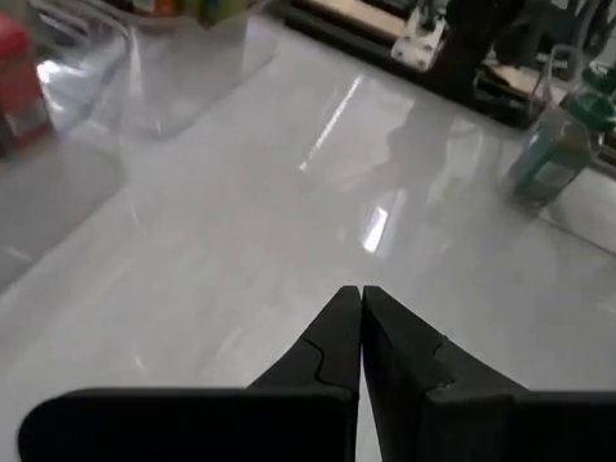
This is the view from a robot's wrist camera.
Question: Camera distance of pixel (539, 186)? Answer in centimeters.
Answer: 38.4 cm

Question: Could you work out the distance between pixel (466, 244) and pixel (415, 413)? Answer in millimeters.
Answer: 327 mm

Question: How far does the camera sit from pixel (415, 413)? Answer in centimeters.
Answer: 6.2 cm

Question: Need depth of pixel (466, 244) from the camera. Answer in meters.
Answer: 0.364 m

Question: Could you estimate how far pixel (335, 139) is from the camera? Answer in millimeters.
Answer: 419 mm

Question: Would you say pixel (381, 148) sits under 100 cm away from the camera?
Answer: Yes

